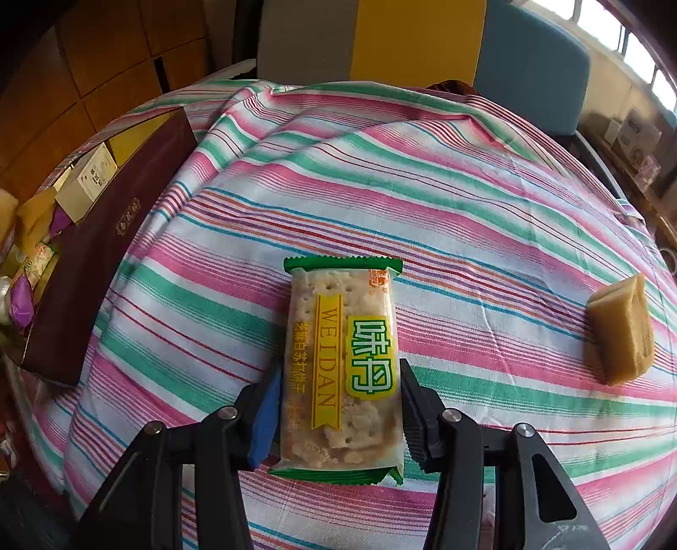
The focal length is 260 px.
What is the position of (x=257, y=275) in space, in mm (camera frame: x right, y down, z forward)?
(-45, -12, 143)

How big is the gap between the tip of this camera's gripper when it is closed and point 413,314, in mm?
48

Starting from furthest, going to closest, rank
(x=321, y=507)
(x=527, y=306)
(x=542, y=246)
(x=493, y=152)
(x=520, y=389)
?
(x=493, y=152)
(x=542, y=246)
(x=527, y=306)
(x=520, y=389)
(x=321, y=507)

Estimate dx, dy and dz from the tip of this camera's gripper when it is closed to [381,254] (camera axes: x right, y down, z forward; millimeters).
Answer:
(25, -61, 24)

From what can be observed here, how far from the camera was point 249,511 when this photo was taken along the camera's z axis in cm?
8.3

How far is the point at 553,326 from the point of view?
13.3cm

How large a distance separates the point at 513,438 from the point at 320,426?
70 millimetres

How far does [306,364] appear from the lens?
0.10 metres

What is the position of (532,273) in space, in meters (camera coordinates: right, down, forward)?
(0.144, -0.016, 0.153)

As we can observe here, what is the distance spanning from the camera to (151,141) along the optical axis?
0.493 feet

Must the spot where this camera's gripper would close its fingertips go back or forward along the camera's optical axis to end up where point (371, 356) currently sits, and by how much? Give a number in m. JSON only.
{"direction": "back", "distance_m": 0.027}

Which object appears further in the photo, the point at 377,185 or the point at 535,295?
the point at 377,185

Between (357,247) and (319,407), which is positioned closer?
(319,407)

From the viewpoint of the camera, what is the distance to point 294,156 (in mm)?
184

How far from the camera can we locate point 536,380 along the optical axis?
0.382 feet

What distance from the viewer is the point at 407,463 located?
3.90 inches

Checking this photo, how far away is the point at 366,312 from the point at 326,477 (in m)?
0.07

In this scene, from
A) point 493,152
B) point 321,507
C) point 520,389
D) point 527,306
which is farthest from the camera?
point 493,152

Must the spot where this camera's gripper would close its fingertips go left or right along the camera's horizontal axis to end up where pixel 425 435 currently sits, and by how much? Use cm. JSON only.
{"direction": "right", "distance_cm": 2.6}

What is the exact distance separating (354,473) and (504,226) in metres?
0.20

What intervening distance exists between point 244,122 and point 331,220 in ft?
0.63

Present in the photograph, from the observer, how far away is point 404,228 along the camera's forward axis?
0.536ft

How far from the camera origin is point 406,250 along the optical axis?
0.510ft

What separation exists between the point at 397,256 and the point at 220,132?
0.21 meters

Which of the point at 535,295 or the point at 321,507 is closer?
the point at 321,507

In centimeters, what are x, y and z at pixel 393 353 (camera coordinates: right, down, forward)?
(2.3, 2.4, 10.4)

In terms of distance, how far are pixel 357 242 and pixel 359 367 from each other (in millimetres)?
83
